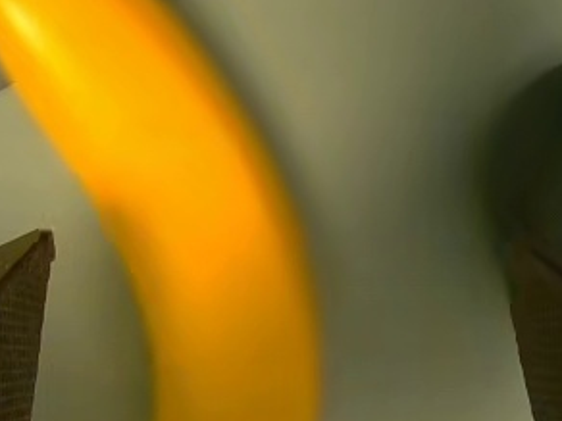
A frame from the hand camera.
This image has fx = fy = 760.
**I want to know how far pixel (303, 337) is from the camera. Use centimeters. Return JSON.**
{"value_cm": 17.0}

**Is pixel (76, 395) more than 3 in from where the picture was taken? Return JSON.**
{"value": true}

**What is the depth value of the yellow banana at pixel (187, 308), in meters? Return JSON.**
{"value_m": 0.163}

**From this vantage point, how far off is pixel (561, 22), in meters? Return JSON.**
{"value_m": 0.207}

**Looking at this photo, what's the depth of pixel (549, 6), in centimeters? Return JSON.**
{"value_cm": 20.4}

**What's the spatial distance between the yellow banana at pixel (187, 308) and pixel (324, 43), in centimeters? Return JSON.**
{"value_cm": 7.0}

